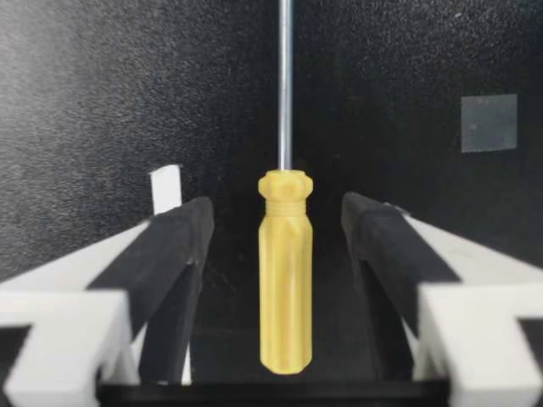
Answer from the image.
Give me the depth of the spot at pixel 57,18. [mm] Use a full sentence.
Measured from the camera, the spot at pixel 57,18 is 167 mm away.
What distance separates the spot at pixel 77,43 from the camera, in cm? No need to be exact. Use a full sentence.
The spot at pixel 77,43 appears at a camera distance of 17 cm.
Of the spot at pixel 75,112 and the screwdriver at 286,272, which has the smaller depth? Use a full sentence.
Between the spot at pixel 75,112 and the screwdriver at 286,272, the one that comes first in depth is the screwdriver at 286,272.
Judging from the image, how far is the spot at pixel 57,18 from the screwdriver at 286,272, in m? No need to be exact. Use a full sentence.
The segment joining the spot at pixel 57,18 and the screwdriver at 286,272 has a length of 0.11 m.
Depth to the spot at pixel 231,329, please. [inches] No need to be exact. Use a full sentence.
The spot at pixel 231,329 appears at a camera distance of 7 in.
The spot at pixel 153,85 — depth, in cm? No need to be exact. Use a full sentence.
Along the camera's viewing axis, the spot at pixel 153,85 is 17 cm out.
